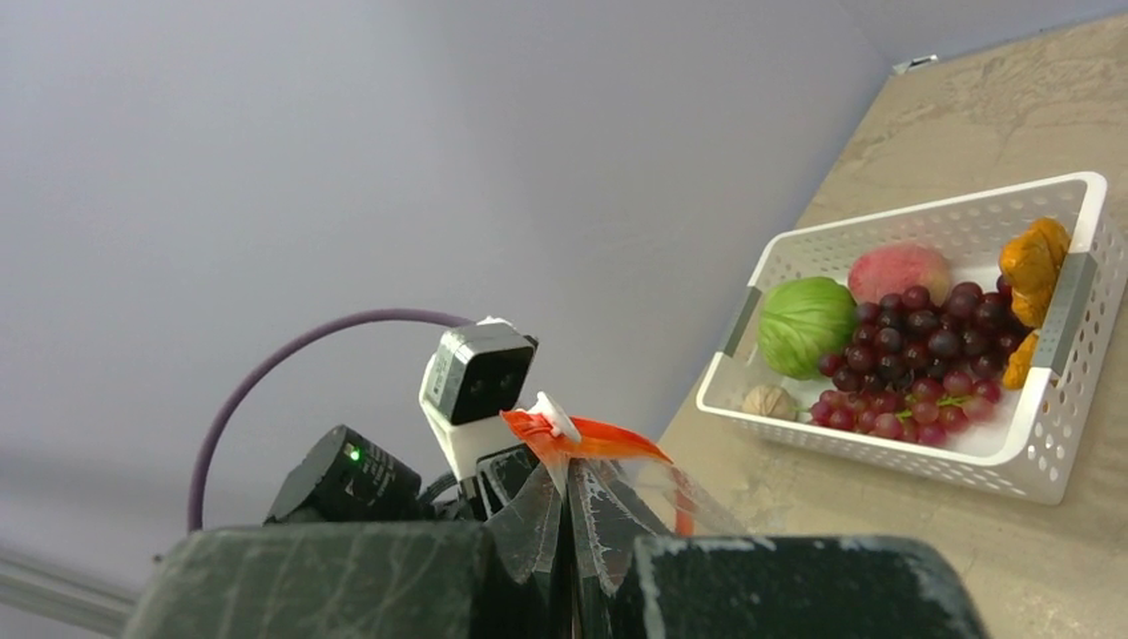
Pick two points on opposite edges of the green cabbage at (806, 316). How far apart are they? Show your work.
Actual size ~ 9.3 cm
Edge pixels: (806, 278), (806, 378)
Size in pixels = 378 - 278 = 100 px
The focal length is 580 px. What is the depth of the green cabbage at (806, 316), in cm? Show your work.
Distance from the camera = focal length * actual size / size in pixels = 580 * 9.3 / 100 = 53.9 cm
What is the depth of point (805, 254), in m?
0.605
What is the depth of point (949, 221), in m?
0.465
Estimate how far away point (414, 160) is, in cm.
62.4
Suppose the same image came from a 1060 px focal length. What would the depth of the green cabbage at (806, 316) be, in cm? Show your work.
Distance from the camera = focal length * actual size / size in pixels = 1060 * 9.3 / 100 = 98.6 cm
